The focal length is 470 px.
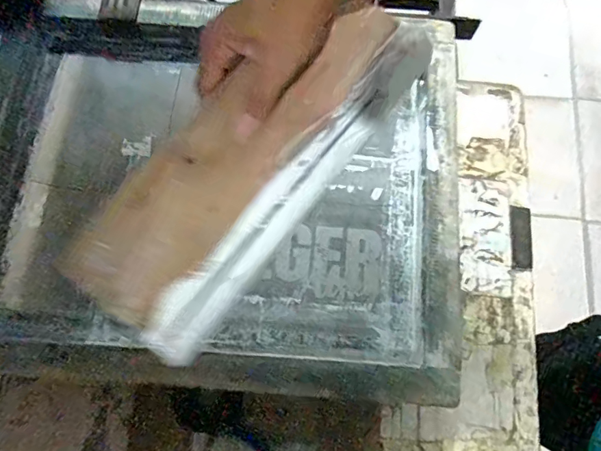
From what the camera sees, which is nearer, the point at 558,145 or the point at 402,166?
the point at 402,166

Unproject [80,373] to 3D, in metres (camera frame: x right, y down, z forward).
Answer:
(-0.234, 0.157, 0.491)

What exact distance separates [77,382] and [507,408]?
1.564 feet

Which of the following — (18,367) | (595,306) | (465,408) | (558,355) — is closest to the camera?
(18,367)

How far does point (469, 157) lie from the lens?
0.618 metres

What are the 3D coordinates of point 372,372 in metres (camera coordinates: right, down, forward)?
(0.073, 0.151, 0.480)

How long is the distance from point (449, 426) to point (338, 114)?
0.378 meters

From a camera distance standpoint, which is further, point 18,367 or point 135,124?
point 135,124

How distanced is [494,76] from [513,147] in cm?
108.4

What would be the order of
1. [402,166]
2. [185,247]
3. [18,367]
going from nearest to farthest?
1. [185,247]
2. [18,367]
3. [402,166]

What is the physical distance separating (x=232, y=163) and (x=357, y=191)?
0.856 feet

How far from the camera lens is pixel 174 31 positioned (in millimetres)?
606

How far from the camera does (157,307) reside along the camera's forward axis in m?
0.320

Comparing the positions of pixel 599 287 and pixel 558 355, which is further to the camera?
pixel 599 287

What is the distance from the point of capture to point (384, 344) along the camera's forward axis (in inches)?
20.61

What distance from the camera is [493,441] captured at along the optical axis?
0.527 m

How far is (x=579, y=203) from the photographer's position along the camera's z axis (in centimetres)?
144.3

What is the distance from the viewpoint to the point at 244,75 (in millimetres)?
346

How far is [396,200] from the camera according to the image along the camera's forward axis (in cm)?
57.8

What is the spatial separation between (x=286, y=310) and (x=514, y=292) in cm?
27.8

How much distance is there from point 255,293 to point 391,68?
11.17 inches

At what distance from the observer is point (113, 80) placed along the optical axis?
612 mm

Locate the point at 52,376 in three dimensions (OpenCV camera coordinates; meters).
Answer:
(-0.264, 0.160, 0.489)
